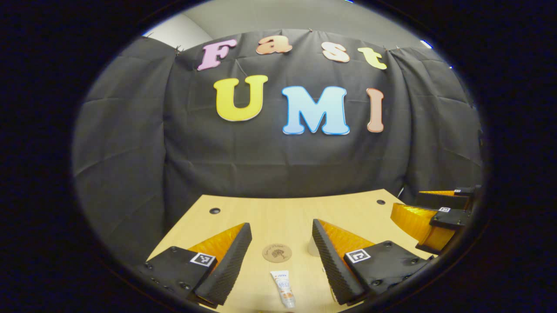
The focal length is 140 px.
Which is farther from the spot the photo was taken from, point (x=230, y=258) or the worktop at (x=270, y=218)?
the worktop at (x=270, y=218)
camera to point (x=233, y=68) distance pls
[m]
about 0.64 meters
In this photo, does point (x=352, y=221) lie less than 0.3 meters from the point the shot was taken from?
nope
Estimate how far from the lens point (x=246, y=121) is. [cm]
about 73 centimeters
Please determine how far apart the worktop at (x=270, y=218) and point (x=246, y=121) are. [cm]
about 58 centimeters
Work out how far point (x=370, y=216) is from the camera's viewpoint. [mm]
about 493 millimeters
